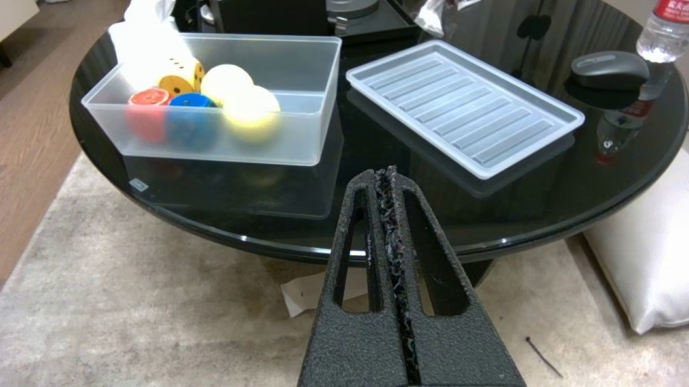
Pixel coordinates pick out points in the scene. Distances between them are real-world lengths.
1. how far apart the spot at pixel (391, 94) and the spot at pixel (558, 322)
52.6 centimeters
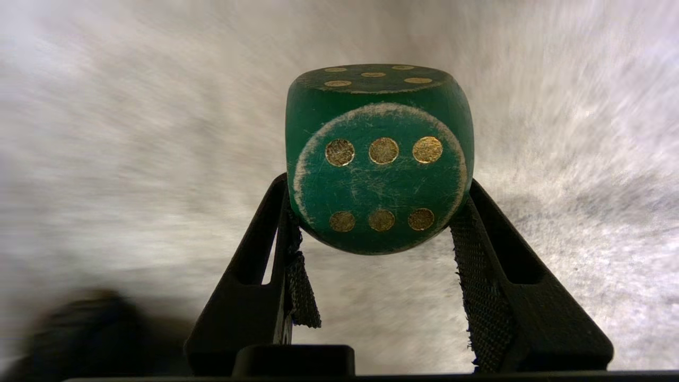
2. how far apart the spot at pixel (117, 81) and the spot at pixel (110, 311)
32.4 centimeters
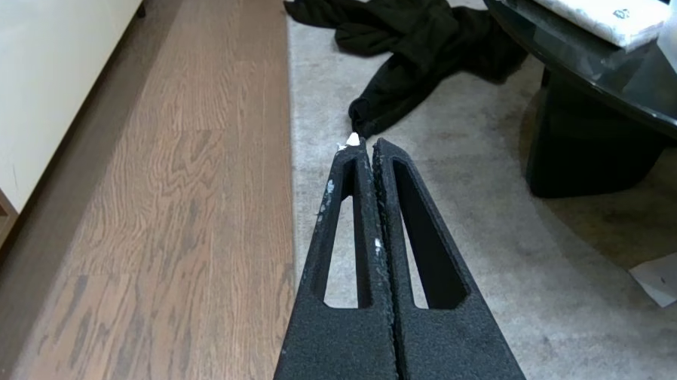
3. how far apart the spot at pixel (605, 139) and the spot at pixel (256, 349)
68.7 centimeters
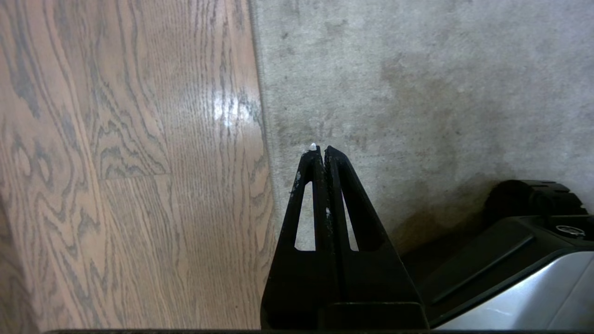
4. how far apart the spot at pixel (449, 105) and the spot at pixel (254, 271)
41.8 centimeters
